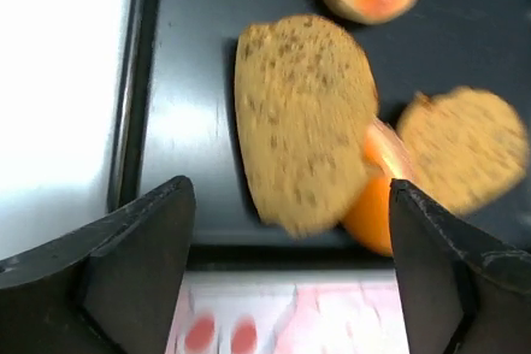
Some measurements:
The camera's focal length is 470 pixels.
Measured at the fingertips, my distance to the pink placemat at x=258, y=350 is 0.162 meters.
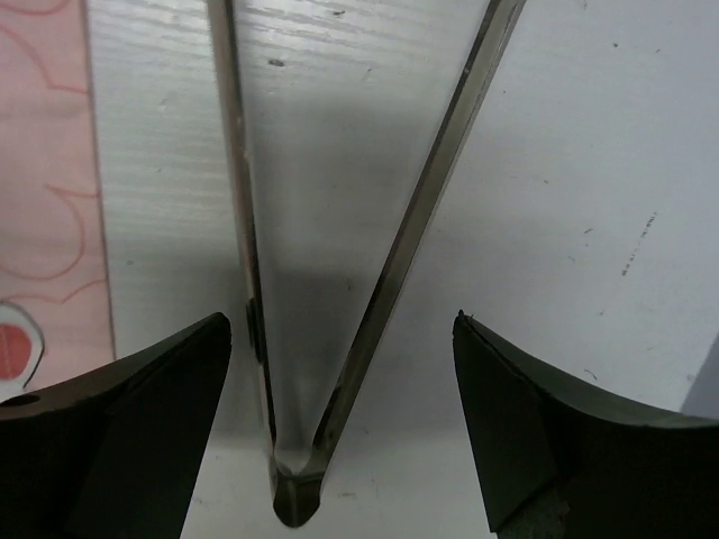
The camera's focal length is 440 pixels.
Measured at the fingertips, my distance to the pink placemat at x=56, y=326 is 0.095 meters.
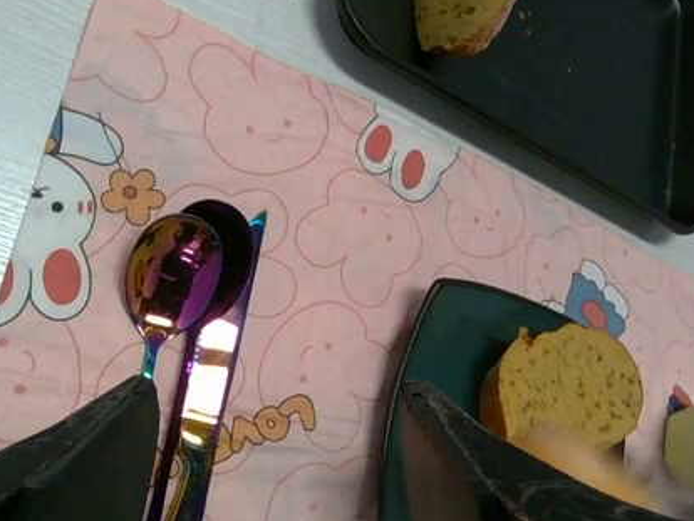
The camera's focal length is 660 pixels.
Measured at the fingertips, my distance to the pink placemat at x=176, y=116 is 0.193 meters.
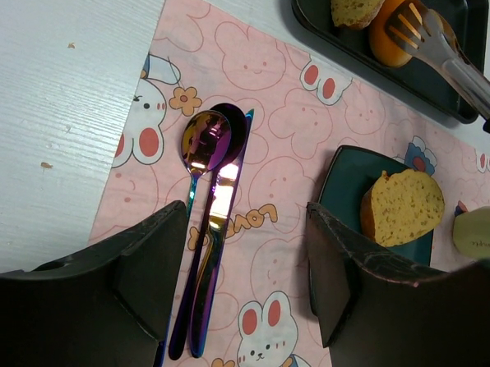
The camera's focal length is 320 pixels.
Measured at the fingertips, my distance to the pink placemat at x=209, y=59 is 0.183 meters.
